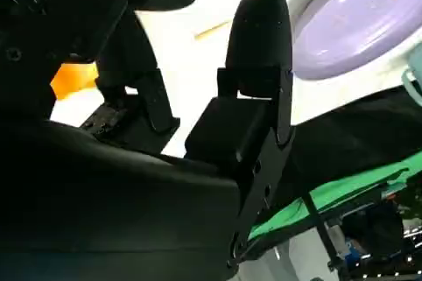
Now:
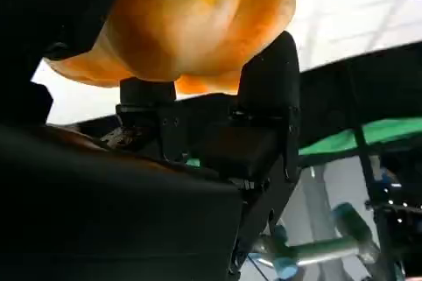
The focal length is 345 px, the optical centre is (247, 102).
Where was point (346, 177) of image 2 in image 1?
[310, 253]
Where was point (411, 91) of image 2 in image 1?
[343, 153]
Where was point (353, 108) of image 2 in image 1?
[298, 178]
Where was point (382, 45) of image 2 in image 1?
[304, 117]
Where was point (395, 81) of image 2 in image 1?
[327, 147]
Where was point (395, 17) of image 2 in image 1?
[306, 95]
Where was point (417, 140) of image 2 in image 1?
[363, 199]
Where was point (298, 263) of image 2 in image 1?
out of view
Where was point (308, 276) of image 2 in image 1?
out of view
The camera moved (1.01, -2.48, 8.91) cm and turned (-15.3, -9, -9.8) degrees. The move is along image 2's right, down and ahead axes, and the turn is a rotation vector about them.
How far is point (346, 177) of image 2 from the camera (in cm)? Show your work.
Match in image 1: (310, 253)
Lens distortion: small
Corrected for the turn = (310, 253) rotated by (15.3, 9, 9.8) degrees = (342, 168)
Parallax in y = 168 - 177 = -9 px, too small to triangulate
Depth by eye ≈ 174.8 cm
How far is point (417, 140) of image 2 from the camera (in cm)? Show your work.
Match in image 1: (363, 199)
Lens distortion: small
Corrected for the turn = (363, 199) rotated by (15.3, 9, 9.8) degrees = (409, 131)
Parallax in y = 131 - 140 = -9 px, too small to triangulate
Depth by eye ≈ 134.2 cm
